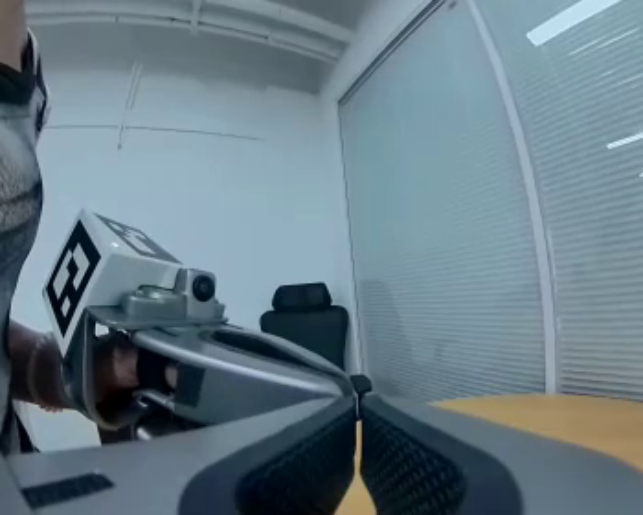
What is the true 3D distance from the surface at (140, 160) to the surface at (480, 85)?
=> 1.82 metres
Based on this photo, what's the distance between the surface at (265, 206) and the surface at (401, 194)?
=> 0.90 metres
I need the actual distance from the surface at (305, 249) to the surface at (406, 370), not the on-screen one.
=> 0.96 metres
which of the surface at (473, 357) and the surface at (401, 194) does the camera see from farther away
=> the surface at (401, 194)
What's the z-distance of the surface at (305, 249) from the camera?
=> 1.79 metres
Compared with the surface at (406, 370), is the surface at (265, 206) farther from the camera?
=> yes
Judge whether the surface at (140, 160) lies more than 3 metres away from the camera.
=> no
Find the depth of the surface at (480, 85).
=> 0.82 metres
